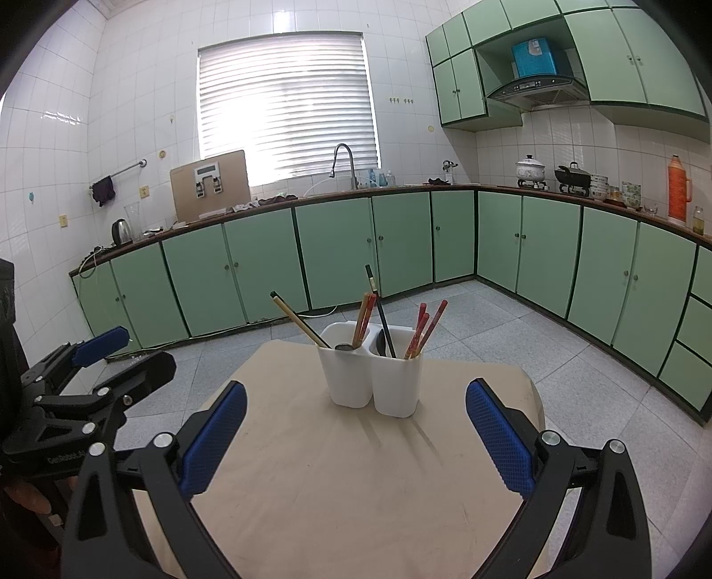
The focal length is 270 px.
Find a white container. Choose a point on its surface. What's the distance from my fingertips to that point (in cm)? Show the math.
Where the fingertips would meet: at (358, 379), depth ≈ 12.9 cm
White container: at (394, 377), depth ≈ 35.0 cm
Forward = object depth - fingertip depth = 35.0 - 12.9 = 22.1 cm
Right of the fingertips ≈ 5.0 cm
Down from the fingertips ≈ 6.0 cm
Distance = √(forward² + right² + down²) = √(22.1² + 5.0² + 6.0²) = 23.4 cm
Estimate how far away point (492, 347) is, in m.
1.310
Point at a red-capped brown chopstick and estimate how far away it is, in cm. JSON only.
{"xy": [418, 350], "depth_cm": 32.9}
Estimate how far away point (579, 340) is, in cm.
119.1
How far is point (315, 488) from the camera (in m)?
0.289
